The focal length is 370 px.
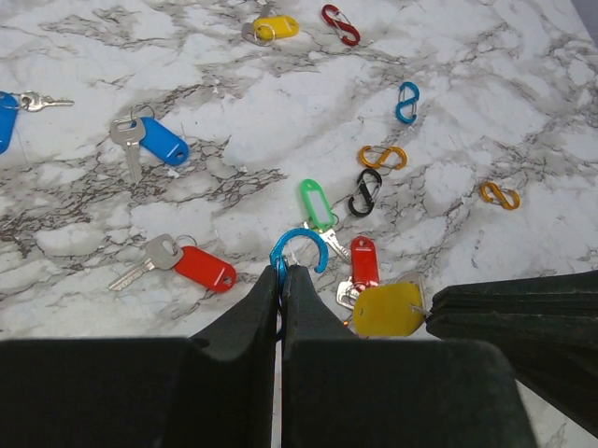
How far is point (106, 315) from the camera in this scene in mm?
240

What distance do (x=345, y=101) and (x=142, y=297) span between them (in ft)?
0.828

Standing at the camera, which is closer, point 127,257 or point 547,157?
point 127,257

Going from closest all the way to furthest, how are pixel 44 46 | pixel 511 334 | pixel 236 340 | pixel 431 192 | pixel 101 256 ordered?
pixel 236 340 < pixel 511 334 < pixel 101 256 < pixel 44 46 < pixel 431 192

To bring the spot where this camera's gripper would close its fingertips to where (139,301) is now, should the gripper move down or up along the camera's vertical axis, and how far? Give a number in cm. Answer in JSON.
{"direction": "down", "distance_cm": 3.1}

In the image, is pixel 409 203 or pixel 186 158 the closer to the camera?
pixel 186 158

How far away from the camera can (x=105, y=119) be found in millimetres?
275

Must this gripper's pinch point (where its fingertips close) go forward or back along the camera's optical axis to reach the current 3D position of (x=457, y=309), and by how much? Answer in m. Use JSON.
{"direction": "back", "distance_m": 0.033}

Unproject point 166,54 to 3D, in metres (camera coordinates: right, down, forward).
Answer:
(-0.115, -0.148, 0.307)

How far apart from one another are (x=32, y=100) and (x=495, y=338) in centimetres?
31.9

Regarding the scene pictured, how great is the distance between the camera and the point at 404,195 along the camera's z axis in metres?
0.348

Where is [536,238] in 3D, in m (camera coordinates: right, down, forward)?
(0.253, 0.010, 0.392)

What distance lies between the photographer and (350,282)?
0.999 ft

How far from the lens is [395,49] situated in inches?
15.77

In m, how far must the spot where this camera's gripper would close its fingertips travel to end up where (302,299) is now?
0.046

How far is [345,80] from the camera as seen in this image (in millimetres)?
364

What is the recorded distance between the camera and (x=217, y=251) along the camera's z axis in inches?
10.87

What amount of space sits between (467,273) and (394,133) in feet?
0.507

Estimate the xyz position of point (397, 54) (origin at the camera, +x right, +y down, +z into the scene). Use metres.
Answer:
(0.104, -0.191, 0.399)

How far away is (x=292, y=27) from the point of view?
358 mm

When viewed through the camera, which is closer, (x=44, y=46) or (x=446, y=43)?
(x=44, y=46)

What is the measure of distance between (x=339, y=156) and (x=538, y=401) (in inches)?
11.48

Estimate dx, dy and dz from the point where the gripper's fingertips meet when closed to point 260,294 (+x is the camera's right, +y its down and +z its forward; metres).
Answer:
(-0.005, 0.001, -0.041)

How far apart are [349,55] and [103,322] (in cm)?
33.0

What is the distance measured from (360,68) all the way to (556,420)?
0.387 meters

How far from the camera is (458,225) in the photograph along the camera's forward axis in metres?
0.360

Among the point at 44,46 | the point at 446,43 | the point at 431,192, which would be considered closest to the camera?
the point at 44,46
